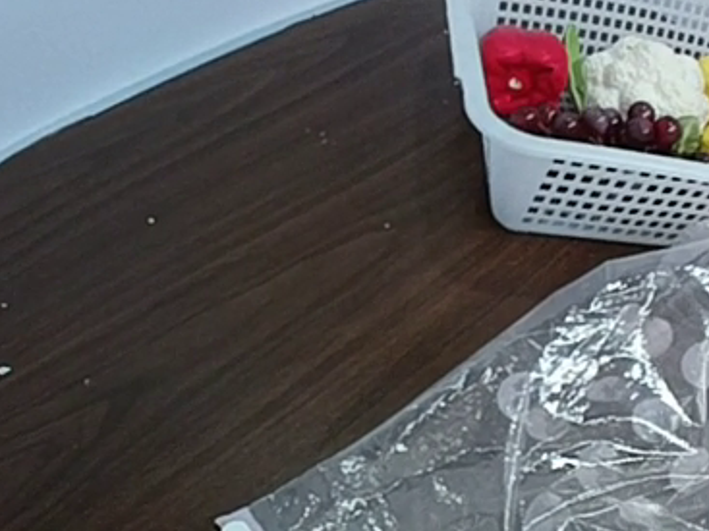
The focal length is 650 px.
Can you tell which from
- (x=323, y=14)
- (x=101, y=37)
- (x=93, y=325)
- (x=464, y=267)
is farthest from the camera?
(x=323, y=14)

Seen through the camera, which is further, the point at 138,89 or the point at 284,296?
the point at 138,89

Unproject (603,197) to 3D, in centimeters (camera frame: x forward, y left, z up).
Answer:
(36.5, -14.8, 4.0)

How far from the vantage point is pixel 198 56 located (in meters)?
0.54

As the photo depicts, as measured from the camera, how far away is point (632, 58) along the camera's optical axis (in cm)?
44.5

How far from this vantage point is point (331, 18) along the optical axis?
59.0cm

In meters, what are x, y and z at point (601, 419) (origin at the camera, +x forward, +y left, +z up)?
(0.300, -0.122, -0.076)

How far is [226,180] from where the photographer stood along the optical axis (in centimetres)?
43.8

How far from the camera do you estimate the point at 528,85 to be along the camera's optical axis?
18.00 inches

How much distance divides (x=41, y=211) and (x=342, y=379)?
0.24 metres

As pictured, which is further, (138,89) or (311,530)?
(138,89)

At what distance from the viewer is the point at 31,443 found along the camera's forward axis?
307 mm

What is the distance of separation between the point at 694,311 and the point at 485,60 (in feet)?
0.81

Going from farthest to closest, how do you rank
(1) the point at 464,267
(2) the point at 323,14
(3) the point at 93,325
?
(2) the point at 323,14
(1) the point at 464,267
(3) the point at 93,325

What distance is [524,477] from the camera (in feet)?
0.99

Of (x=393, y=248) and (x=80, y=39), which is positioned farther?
(x=80, y=39)

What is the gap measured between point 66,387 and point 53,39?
11.00 inches

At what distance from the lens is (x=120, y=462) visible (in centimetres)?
30.6

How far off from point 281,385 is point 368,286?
0.08 metres

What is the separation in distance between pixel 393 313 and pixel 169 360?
0.13 meters

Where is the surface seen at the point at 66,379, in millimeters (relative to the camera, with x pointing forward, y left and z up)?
(333, 159, -64)

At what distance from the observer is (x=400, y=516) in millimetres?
294

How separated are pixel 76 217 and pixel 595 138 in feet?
1.16
